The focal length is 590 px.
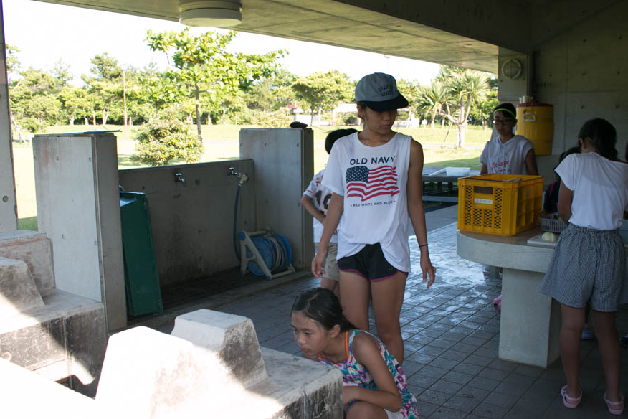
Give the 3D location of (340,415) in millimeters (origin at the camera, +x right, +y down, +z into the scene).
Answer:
(83, 655, 1868)

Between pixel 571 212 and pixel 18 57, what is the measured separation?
32.1 meters

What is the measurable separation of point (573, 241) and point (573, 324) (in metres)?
0.51

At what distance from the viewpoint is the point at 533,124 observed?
27.1 feet

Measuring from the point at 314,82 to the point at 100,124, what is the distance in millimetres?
16768

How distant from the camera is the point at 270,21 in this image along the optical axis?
7.69 m

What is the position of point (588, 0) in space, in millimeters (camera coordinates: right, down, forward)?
(4117, -3138, 8839)

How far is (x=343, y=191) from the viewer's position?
10.8 ft

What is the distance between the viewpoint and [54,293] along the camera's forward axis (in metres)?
2.72

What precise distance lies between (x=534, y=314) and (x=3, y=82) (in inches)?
155

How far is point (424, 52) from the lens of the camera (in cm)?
1134

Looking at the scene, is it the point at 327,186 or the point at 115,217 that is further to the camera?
the point at 115,217

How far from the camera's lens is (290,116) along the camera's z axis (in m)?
41.4

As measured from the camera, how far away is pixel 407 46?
1051 cm

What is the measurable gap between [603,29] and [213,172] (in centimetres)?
622

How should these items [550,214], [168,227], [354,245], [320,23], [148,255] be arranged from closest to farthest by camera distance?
[354,245], [550,214], [148,255], [168,227], [320,23]

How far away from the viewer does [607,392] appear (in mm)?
3604

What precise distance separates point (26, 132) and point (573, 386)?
32514 millimetres

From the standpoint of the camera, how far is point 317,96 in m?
46.9

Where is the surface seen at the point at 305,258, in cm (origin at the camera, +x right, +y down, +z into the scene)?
(-11, 61, 725)

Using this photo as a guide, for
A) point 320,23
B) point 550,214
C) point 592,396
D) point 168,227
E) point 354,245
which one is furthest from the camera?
point 320,23

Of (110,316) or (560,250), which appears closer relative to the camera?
(560,250)

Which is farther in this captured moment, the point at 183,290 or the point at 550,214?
the point at 183,290
